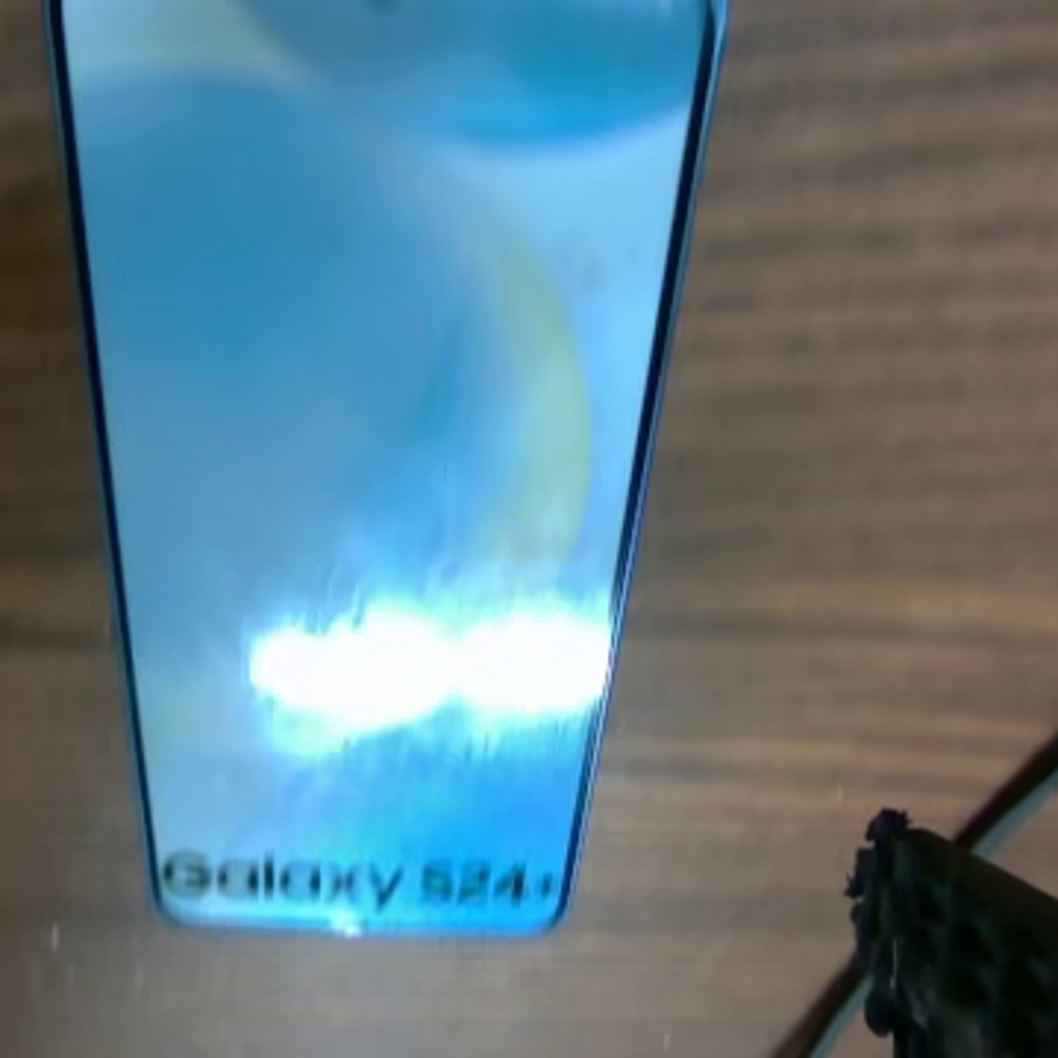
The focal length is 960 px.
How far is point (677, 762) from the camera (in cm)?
16.7
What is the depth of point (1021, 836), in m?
0.177
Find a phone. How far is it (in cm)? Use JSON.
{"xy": [386, 177], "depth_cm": 11.1}
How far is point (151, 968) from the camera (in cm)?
19.0
